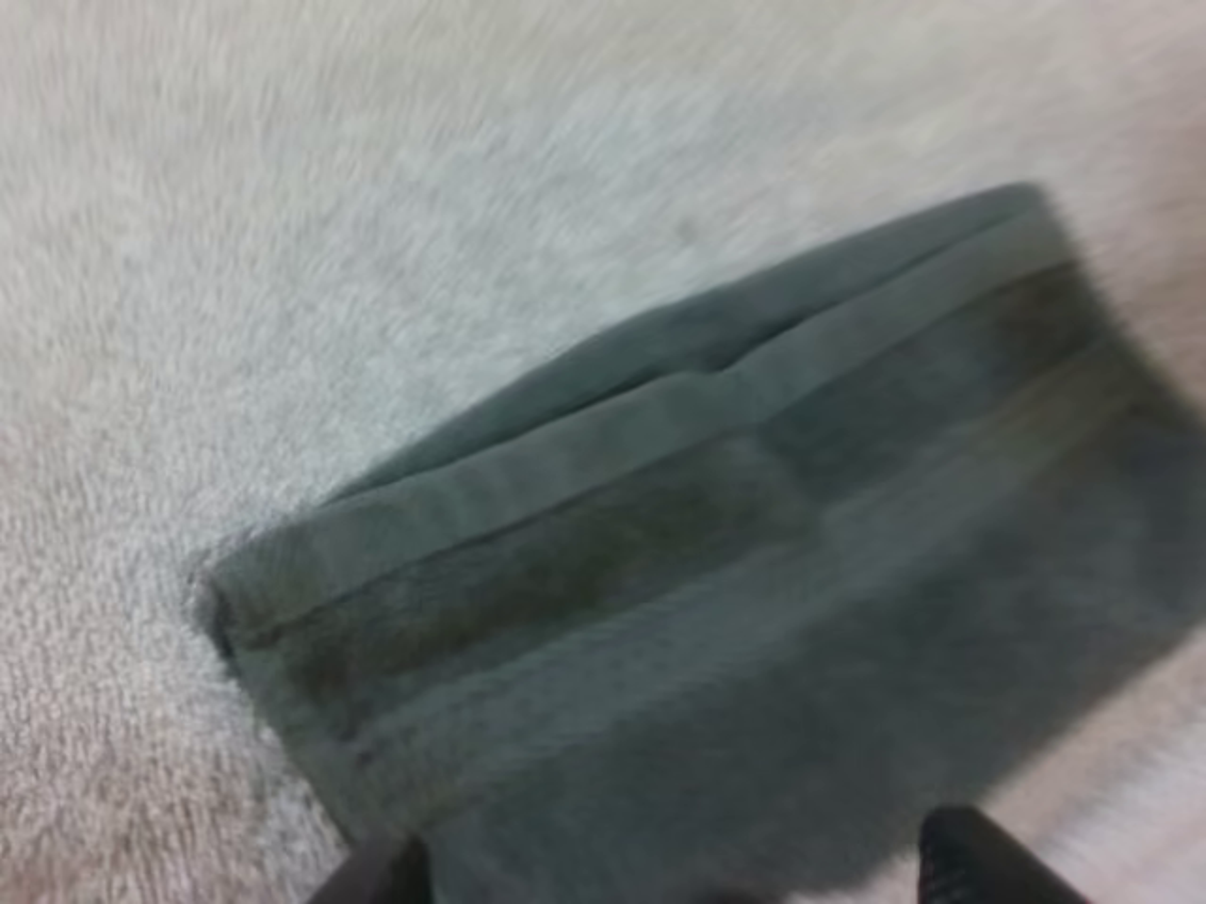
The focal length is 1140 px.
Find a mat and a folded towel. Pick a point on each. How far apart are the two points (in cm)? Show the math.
Mat: at (283, 226), depth ≈ 24.6 cm
Folded towel: at (756, 620), depth ≈ 24.0 cm
Gap across the image ≈ 13.0 cm
Depth gap = 24.6 - 24.0 = 0.6 cm
Total distance = sqrt(gap across the image^2 + depth gap^2) = sqrt(13.0^2 + 0.6^2) = 13.0 cm
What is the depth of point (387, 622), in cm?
20.2
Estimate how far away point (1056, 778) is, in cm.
29.3
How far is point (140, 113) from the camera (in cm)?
23.8
